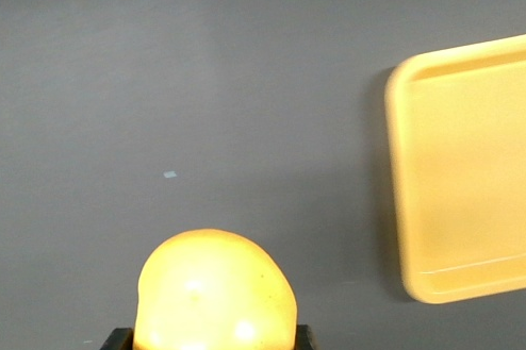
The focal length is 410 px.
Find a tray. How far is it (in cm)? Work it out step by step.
Location: (491, 171)
Opposite edges: (478, 44), (500, 292)
Size in pixels = √((500 − 478)² + (292 − 44)²) = 249 px
Actual size ≈ 26.1 cm
Distance = focal length × actual size / size in pixels = 410 × 26.1 / 249 = 43.0 cm
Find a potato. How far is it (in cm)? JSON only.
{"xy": [212, 347], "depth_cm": 13.5}
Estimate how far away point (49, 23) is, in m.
0.399
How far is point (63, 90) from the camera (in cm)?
41.3
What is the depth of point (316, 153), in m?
0.436
